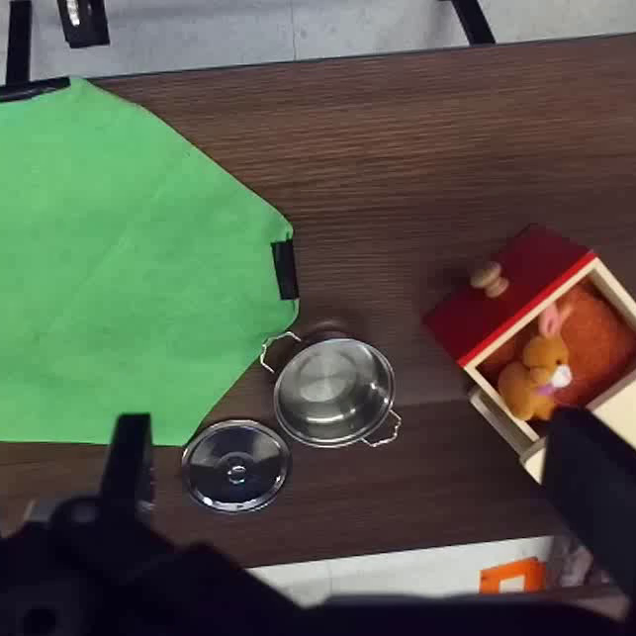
Distance, the small metal pot at (332,384) to the plush rabbit at (534,377)? [centimetres] No need to be exact. Just the number.
Answer:
16
Is the round lid more than 20 cm wide, edge to edge? (yes/no)
Answer:
no
Which lies at the greater depth: the small metal pot at (332,384) or the plush rabbit?
Answer:
small metal pot
